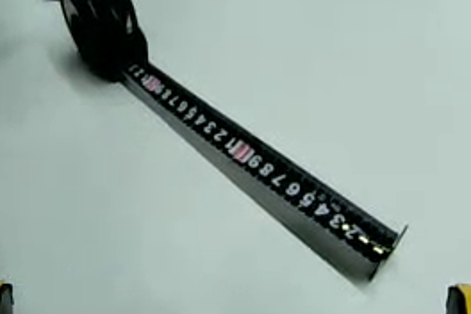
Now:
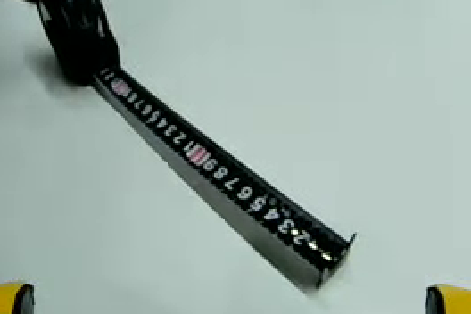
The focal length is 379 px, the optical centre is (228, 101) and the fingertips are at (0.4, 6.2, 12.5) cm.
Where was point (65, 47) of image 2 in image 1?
[90, 43]
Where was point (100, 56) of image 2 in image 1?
[128, 52]
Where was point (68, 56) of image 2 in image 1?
[94, 52]
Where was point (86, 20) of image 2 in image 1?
[116, 15]
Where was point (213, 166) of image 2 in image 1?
[258, 163]
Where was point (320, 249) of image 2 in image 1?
[372, 242]
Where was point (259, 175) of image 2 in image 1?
[307, 171]
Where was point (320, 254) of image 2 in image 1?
[371, 247]
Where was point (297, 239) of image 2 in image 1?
[348, 234]
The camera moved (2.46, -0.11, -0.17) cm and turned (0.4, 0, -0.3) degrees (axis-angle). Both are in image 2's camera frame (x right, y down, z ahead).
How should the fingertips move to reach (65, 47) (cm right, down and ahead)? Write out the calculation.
In image 1: (90, 43)
Lens distortion: too large to triangulate
Depth by eye ≈ 28.7 cm
Right of the camera ≈ -13.4 cm
Down from the camera ≈ -4.4 cm
From the fingertips = (right, down, depth) - fingertips = (-13.4, -4.4, 28.7) - (0.4, 6.2, 12.5) = (-13.8, -10.6, 16.2) cm
Between the fingers? no
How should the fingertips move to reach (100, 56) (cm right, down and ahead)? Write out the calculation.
In image 1: (128, 52)
Lens distortion: too large to triangulate
Depth by eye ≈ 29.0 cm
Right of the camera ≈ -10.3 cm
Down from the camera ≈ -3.6 cm
From the fingertips = (right, down, depth) - fingertips = (-10.3, -3.6, 29.0) - (0.4, 6.2, 12.5) = (-10.7, -9.8, 16.5) cm
Between the fingers? no
